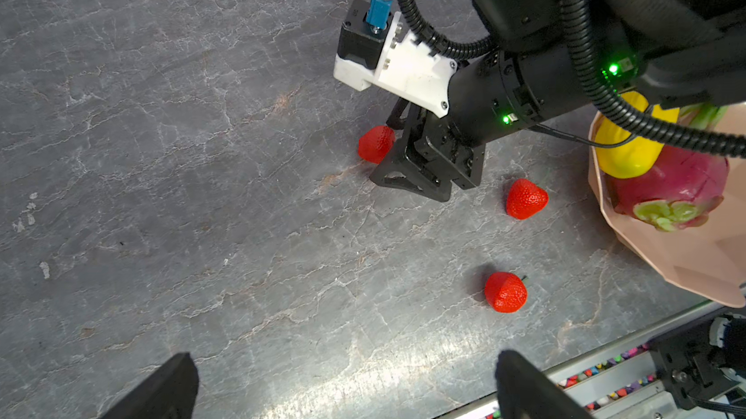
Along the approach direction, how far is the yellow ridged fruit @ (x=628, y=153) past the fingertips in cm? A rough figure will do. about 21 cm
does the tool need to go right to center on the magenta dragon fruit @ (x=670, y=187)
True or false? true
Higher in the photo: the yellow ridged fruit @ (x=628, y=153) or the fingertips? the yellow ridged fruit @ (x=628, y=153)
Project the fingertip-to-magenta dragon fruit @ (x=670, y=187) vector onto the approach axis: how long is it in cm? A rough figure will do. about 21 cm
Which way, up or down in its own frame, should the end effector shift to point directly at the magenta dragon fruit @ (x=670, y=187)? down
